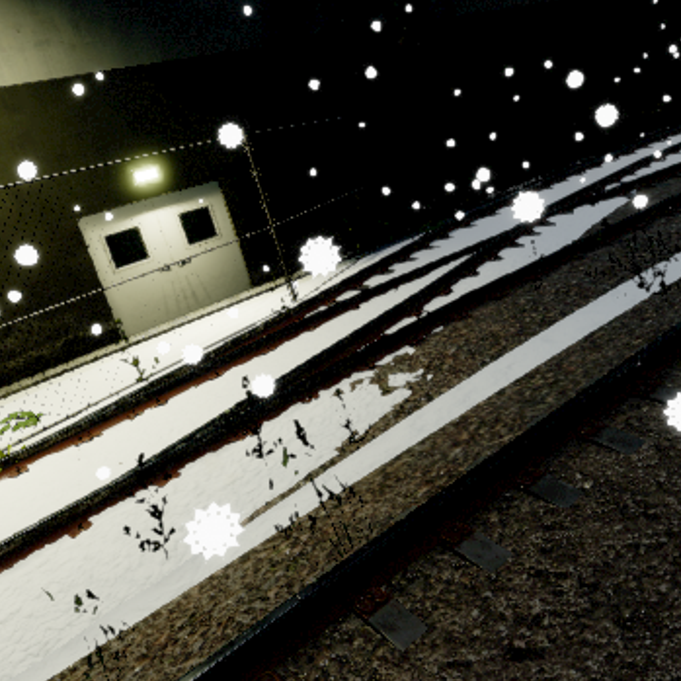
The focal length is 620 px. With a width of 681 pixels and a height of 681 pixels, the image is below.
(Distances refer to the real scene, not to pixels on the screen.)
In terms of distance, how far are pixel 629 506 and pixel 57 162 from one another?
11.3 meters

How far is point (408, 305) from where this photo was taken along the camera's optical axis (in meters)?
7.89

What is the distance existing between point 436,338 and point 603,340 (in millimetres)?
1792

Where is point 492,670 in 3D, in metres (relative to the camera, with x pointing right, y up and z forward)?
(0.65, -1.39, 2.74)

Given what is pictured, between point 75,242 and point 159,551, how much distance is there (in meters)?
8.83

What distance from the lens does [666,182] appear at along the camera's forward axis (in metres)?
11.9

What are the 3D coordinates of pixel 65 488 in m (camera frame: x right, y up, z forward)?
(-2.53, -1.34, 5.93)

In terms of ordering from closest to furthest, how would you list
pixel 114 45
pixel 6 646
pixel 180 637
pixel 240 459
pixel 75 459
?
pixel 180 637, pixel 6 646, pixel 240 459, pixel 75 459, pixel 114 45

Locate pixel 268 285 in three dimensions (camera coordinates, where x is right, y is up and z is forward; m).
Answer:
(-1.59, 1.25, 13.80)

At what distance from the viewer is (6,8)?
1077 cm

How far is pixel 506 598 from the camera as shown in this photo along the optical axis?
3.09 m

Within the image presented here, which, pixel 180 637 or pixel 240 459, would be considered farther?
pixel 240 459

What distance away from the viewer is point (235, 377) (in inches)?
299

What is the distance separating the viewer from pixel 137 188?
12.3m

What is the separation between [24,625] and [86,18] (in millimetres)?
11135

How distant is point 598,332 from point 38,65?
10.7 m

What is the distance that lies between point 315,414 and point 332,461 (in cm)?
77

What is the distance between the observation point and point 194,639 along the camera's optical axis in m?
3.52

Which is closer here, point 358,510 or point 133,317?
point 358,510

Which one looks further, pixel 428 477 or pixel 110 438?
pixel 110 438

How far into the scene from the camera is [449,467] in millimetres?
4380

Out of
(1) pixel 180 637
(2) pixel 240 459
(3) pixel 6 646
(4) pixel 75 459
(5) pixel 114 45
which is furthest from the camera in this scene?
(5) pixel 114 45

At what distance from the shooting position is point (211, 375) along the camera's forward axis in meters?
7.85
